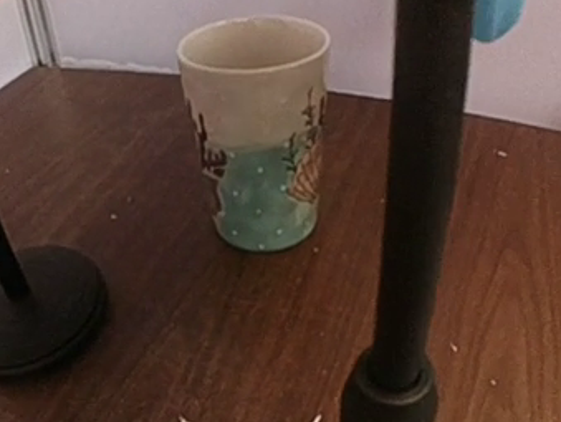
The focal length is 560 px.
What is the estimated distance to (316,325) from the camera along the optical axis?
328 mm

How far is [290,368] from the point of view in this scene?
30.3cm

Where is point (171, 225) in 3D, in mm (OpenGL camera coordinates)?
(-81, -11, -409)

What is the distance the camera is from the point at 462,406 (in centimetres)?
27.6

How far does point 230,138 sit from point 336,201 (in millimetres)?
131

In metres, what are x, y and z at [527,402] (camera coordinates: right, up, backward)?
(0.136, -0.104, -0.274)

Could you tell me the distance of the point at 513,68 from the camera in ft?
1.795

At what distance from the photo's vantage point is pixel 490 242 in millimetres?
378

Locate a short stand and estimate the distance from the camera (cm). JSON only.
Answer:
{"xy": [30, 315], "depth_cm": 31.9}

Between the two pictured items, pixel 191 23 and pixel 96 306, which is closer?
pixel 96 306

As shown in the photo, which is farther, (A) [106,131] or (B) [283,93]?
(A) [106,131]

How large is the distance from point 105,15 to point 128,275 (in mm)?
462

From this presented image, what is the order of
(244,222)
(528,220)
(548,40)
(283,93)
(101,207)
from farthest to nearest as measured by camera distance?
(548,40), (101,207), (528,220), (244,222), (283,93)

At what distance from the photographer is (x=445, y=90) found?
0.080m

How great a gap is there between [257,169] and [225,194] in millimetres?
33

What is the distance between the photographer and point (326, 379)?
0.971ft

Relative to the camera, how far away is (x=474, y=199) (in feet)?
1.372

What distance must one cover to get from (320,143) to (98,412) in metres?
0.209
